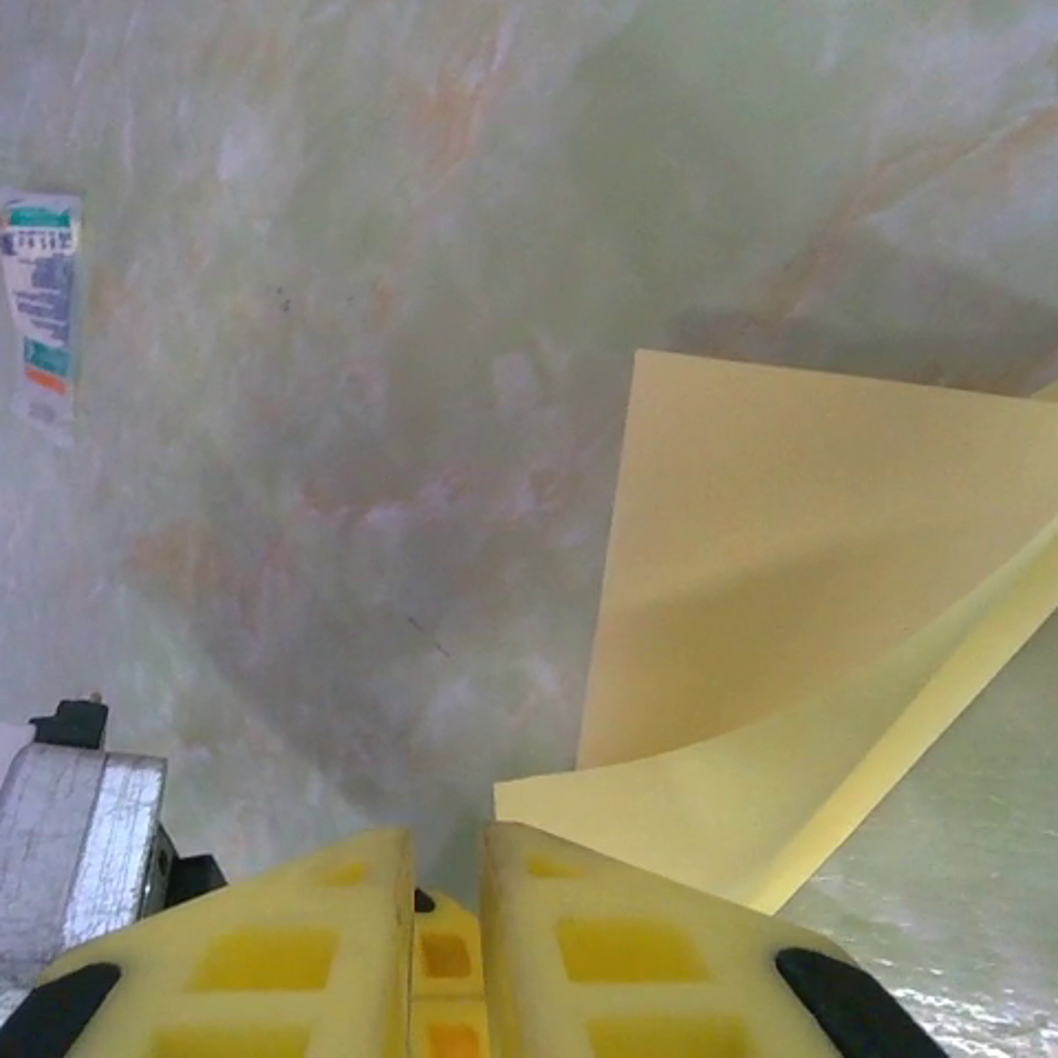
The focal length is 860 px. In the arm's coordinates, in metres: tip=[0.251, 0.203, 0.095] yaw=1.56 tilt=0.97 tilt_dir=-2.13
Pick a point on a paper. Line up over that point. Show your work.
Paper: at (823, 598)
Spot straight below the gripper: (825, 741)
Offset right in the picture ≈ 0.001 m
Offset up in the picture ≈ 0.024 m
Picture right, in the arm's axes = (cos(yaw), sin(yaw)) = (cos(1.56), sin(1.56)) = (0.011, 1.000)
Picture up, in the arm's axes = (-sin(yaw), cos(yaw)) = (-1.000, 0.011)
Move = offset right × picture right + offset up × picture up = 0.001 × (0.011, 1.000) + 0.024 × (-1.000, 0.011) = (-0.024, 0.001) m
Target = tip + move = (0.251, 0.203) + (-0.024, 0.001) = (0.227, 0.204) m
Distance to move = √((-0.024)² + 0.001²) = 0.024 m
Lined up before the move (within 0.02 m)? 0.024 ≥ 0.02, so no
